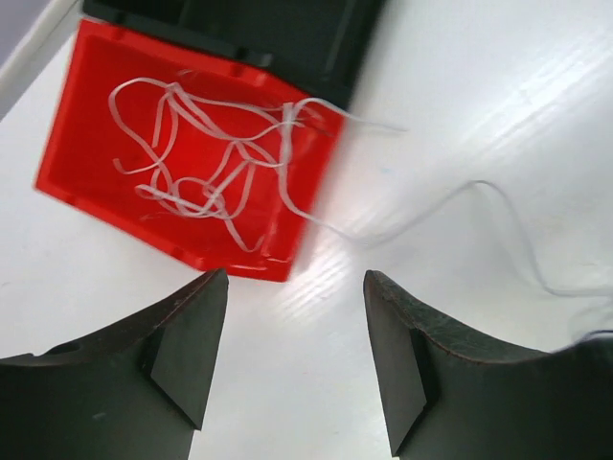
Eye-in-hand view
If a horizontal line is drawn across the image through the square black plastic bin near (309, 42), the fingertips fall below it.
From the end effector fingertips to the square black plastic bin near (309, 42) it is 20cm.
